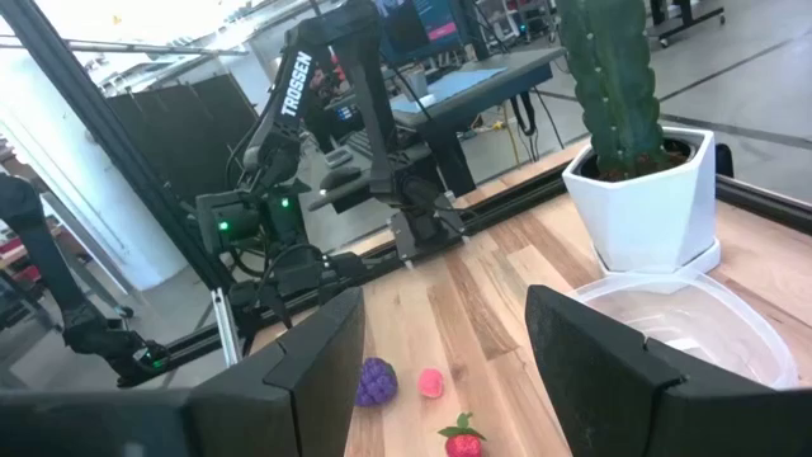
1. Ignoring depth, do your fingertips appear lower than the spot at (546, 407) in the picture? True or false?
false
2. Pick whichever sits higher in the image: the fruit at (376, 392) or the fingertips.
the fingertips
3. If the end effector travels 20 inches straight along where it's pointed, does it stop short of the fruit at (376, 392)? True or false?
false
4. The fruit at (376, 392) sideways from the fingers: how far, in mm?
left by 46 millimetres
